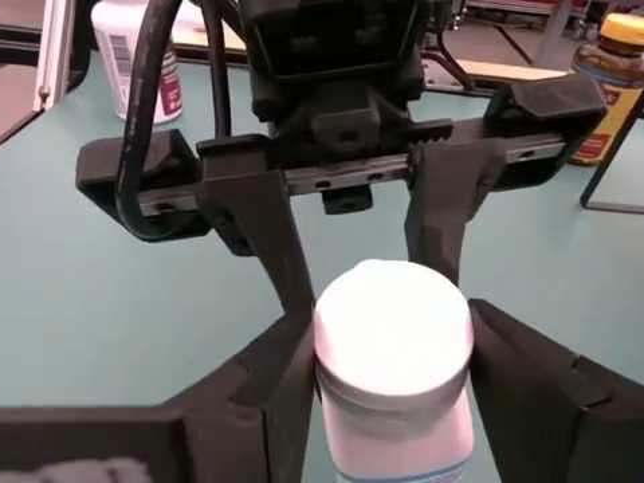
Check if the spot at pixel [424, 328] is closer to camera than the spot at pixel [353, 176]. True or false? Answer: true
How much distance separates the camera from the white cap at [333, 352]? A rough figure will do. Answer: 4 inches
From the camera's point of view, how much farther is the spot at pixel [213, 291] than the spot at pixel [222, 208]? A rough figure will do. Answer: 5 inches
